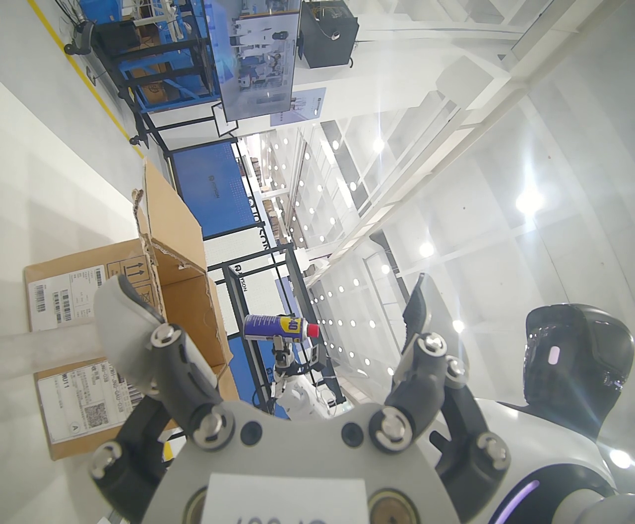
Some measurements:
From the viewpoint of this photo, point (378, 148) is 5.2 m away.
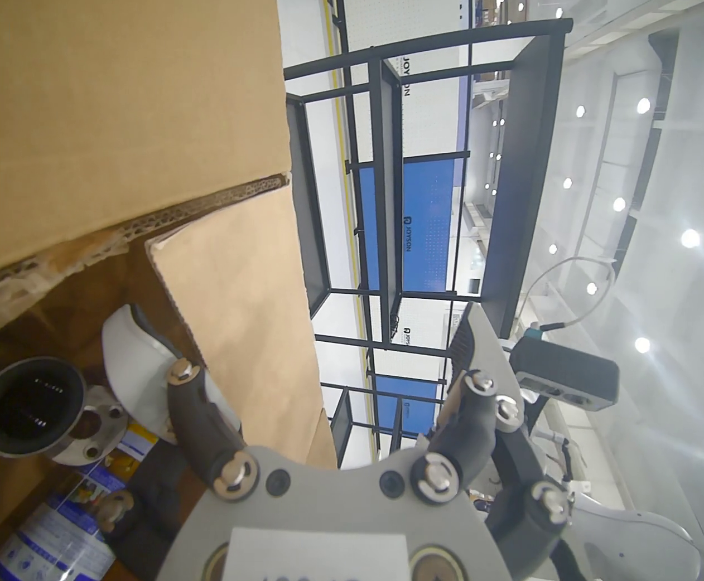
From the viewpoint of this photo, point (401, 90) is 0.8 m away.
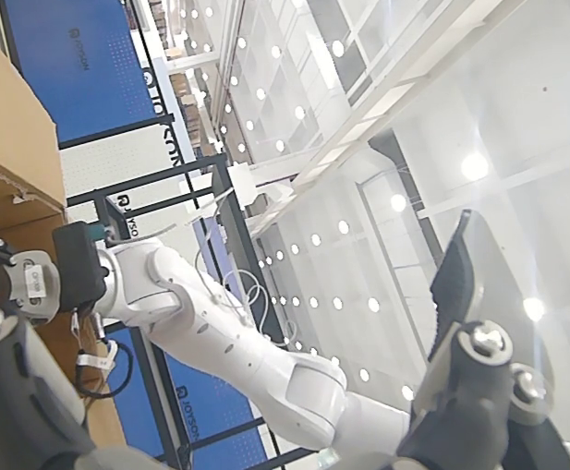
From the viewpoint of this photo, point (36, 222) is 0.5 m away.
